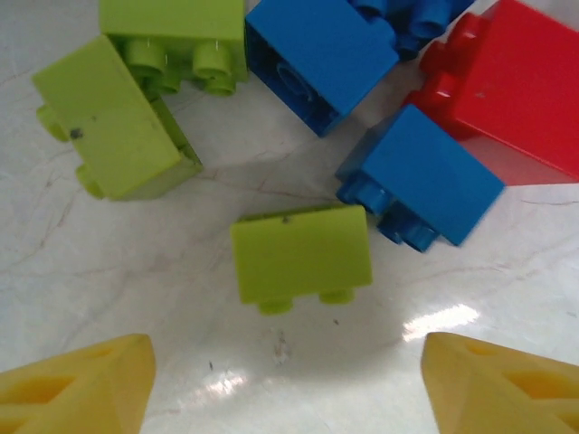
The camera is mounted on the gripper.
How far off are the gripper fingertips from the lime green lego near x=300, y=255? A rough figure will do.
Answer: Around 1 inch
